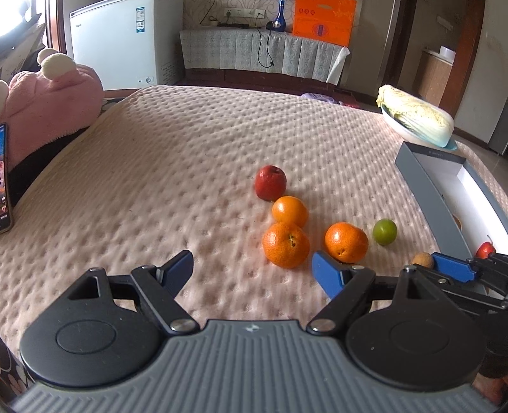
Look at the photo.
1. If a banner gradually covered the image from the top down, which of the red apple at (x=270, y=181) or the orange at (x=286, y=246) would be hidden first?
The red apple.
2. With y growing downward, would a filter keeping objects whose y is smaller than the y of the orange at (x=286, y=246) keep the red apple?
Yes.
